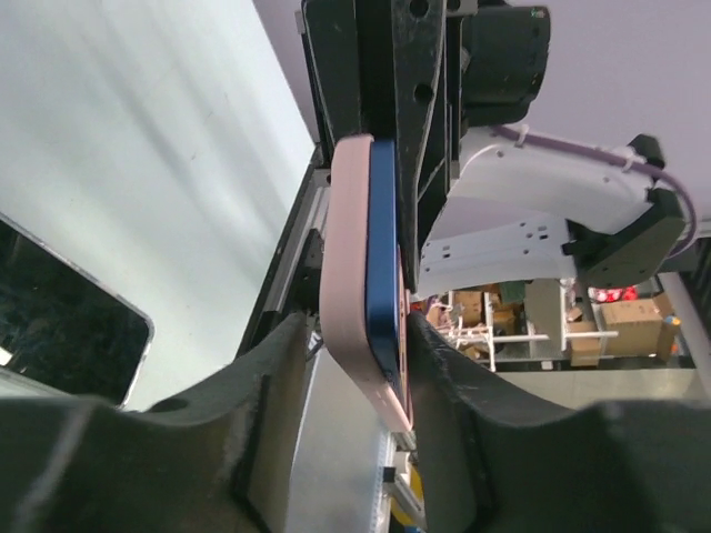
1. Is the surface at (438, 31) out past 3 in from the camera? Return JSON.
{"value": true}
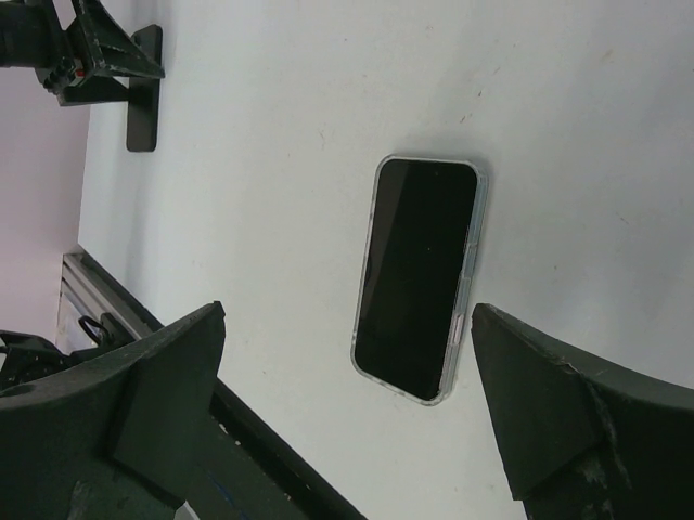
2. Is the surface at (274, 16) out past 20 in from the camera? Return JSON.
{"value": false}
